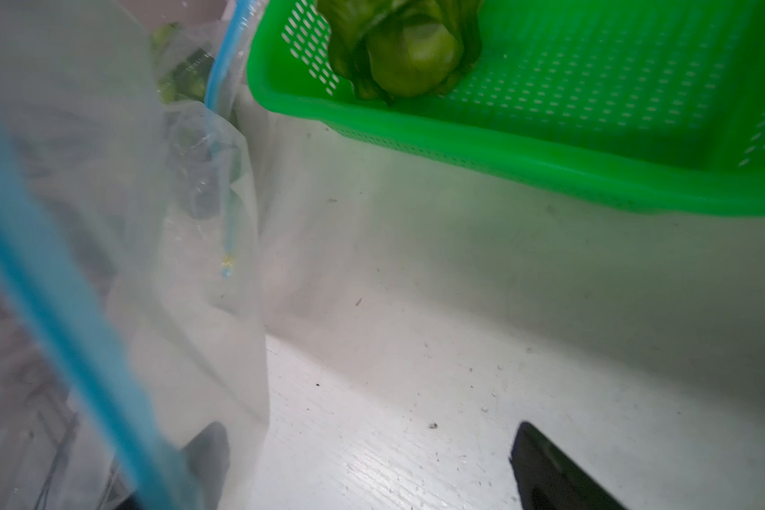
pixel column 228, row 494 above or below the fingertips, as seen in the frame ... Below
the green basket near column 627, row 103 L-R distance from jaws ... Right 181 millimetres
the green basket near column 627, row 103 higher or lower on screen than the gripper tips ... Higher
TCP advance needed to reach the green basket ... 177 millimetres
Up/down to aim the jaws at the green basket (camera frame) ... Up
